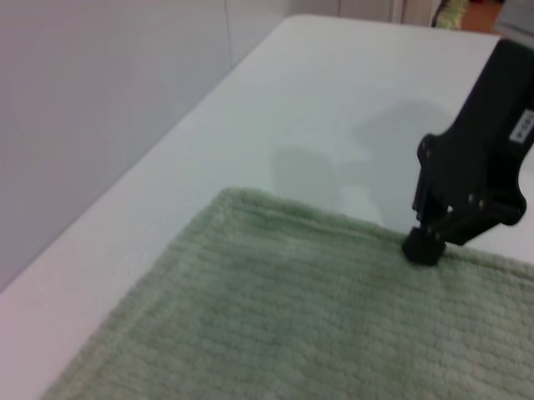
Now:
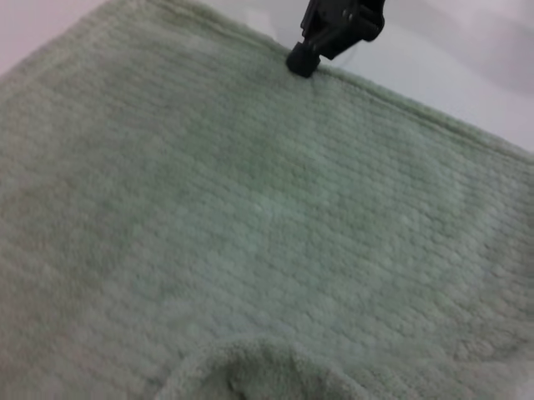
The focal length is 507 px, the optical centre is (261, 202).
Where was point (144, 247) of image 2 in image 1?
out of view
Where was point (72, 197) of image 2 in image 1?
out of view
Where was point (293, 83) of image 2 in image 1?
[416, 279]
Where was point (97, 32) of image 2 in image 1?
[186, 258]
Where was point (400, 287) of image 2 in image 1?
out of view
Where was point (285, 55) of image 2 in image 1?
[397, 242]
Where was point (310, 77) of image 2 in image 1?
[435, 265]
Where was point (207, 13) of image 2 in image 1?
[299, 210]
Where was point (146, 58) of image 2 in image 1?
[242, 280]
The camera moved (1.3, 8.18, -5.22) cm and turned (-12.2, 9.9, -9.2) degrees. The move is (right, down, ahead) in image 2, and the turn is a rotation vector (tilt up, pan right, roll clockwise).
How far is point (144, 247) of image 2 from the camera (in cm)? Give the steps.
In image 1: out of view, so can't triangulate
Depth ≈ 29.2 cm
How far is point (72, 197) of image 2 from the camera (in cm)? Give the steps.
In image 1: out of view, so can't triangulate
Depth ≈ 30.2 cm
